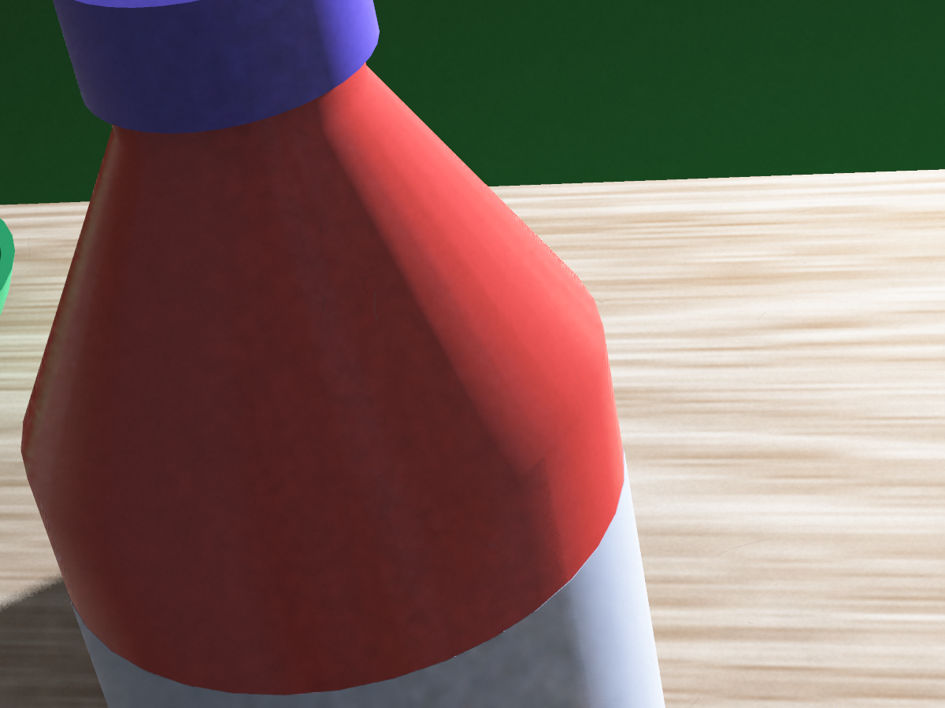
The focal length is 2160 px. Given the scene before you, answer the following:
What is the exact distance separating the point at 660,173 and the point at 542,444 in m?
2.55

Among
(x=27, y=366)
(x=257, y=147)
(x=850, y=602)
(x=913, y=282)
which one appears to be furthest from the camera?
(x=27, y=366)

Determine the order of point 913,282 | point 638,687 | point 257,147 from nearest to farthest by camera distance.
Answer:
1. point 257,147
2. point 638,687
3. point 913,282

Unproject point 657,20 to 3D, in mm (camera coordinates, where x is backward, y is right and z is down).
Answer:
(-3101, 265, -479)

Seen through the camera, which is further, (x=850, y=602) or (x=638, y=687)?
(x=850, y=602)

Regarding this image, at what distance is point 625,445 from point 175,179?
21.5cm

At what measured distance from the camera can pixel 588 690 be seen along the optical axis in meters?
0.23

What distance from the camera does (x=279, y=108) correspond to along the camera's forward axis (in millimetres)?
201

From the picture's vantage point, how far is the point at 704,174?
2.73 meters

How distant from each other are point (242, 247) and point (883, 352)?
0.784 feet

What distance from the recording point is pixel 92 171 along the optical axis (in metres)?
3.01

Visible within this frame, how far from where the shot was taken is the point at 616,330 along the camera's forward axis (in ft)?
1.45

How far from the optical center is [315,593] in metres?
0.21

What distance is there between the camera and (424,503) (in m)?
0.21

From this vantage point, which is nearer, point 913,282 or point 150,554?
point 150,554

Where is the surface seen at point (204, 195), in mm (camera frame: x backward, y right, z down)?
(-206, -26, -15)

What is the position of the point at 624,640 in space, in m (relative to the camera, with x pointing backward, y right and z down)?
(-0.239, 0.017, 0.032)

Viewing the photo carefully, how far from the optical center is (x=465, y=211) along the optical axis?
218mm

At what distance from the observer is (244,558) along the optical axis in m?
0.21

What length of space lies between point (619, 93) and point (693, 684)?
103.23 inches

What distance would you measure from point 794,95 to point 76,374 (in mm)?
2698

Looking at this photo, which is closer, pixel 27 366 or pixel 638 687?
pixel 638 687

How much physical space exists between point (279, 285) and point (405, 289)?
1.2cm
